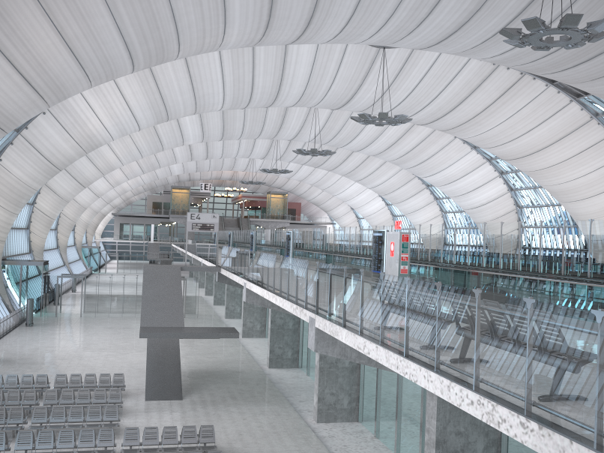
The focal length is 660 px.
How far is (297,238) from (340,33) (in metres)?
15.6

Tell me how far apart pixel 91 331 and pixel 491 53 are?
97.5 feet

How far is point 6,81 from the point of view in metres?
26.0

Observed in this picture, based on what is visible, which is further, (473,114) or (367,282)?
(473,114)

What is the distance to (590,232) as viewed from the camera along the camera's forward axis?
14675mm

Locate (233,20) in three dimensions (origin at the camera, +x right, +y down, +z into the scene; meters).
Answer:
(-2.95, -8.88, 28.90)

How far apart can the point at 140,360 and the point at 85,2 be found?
57.9 feet

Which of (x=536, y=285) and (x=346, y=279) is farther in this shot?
(x=536, y=285)

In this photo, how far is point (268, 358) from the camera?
33618 mm

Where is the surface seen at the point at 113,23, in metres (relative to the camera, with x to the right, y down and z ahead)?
(-7.32, -7.88, 26.14)

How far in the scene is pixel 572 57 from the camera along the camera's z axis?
112 feet

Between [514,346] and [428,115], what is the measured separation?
47359 mm

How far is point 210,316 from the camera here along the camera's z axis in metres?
53.6

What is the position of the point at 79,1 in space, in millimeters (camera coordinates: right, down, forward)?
(-8125, -8212, 24560)

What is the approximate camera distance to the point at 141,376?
30080 mm

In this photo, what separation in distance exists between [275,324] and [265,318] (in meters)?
10.1

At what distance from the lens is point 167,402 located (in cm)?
2568

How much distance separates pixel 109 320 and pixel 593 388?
46984 millimetres

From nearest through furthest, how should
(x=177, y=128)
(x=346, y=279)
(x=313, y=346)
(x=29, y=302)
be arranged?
(x=346, y=279), (x=313, y=346), (x=29, y=302), (x=177, y=128)

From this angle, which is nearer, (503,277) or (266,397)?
(503,277)

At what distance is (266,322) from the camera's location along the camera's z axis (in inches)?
1712

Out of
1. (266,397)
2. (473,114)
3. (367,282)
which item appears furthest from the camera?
(473,114)

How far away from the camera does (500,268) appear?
17.9 m
